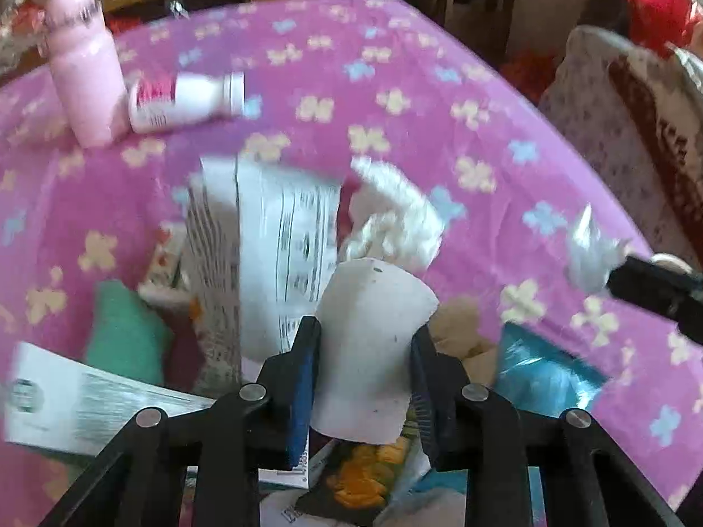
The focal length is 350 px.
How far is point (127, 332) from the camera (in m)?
0.148
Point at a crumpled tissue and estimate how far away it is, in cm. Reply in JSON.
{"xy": [395, 216], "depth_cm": 20.9}
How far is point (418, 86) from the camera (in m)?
0.366
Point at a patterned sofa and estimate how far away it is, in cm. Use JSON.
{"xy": [650, 148], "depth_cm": 58.3}
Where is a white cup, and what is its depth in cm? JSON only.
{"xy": [373, 363], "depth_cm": 10.3}
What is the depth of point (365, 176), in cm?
22.8
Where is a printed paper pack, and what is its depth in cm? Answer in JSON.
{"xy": [265, 238], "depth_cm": 15.0}
